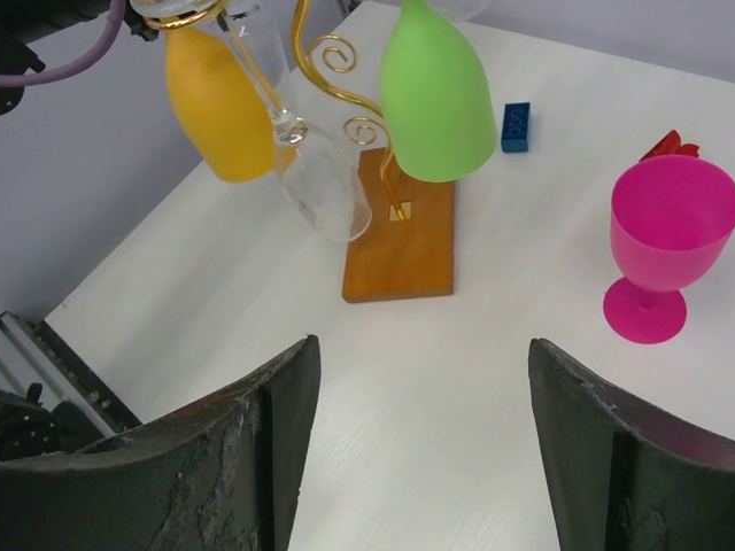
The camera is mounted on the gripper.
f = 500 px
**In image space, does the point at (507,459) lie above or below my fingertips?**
Below

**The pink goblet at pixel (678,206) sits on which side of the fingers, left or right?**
Right

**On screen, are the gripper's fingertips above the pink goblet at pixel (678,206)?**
No

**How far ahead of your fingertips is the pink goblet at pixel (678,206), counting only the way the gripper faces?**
204 millimetres

